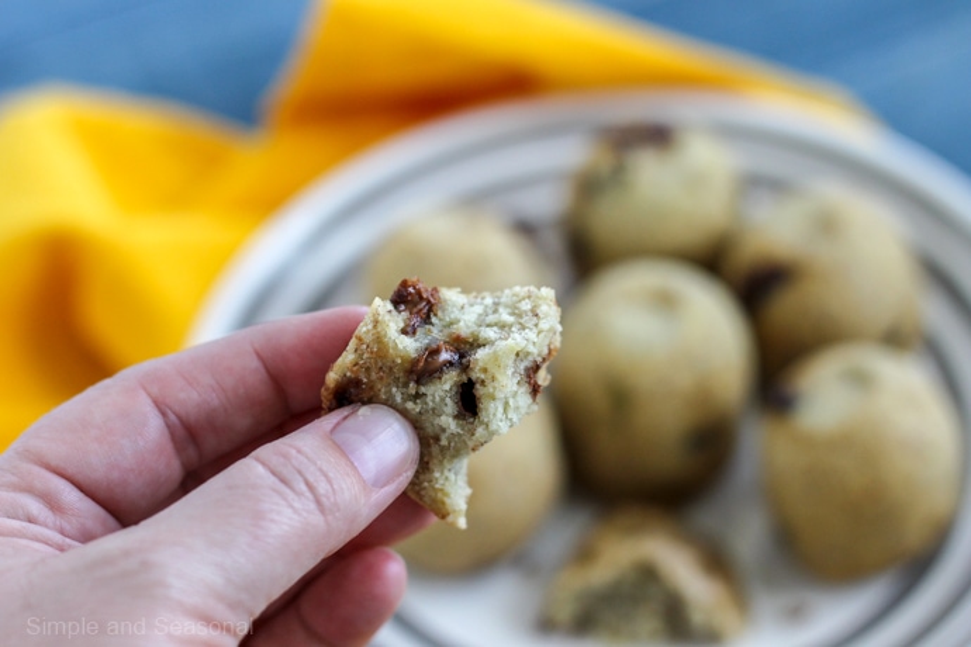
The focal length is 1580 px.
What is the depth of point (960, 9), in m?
0.372
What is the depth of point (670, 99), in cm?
32.9
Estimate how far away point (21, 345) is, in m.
0.309
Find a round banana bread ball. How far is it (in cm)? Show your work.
Position in the image: (650, 377)
Edges: (639, 495), (664, 259)
Apparent size = √((664 − 639)² + (495 − 259)²) = 237 px
True size ≈ 4.1 cm
Distance = focal length × true size ÷ apparent size = 1580 × 4.1 ÷ 237 = 27.3 cm
